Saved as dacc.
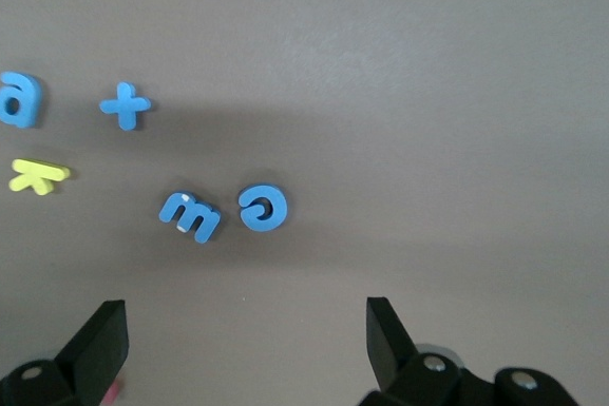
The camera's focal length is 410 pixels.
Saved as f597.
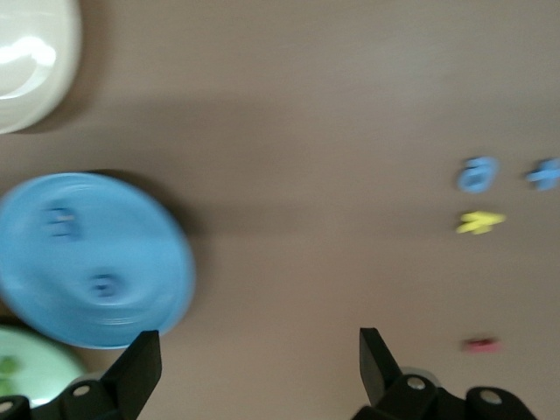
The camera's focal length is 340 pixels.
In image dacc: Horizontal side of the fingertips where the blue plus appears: left
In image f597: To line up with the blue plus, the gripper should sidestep right.
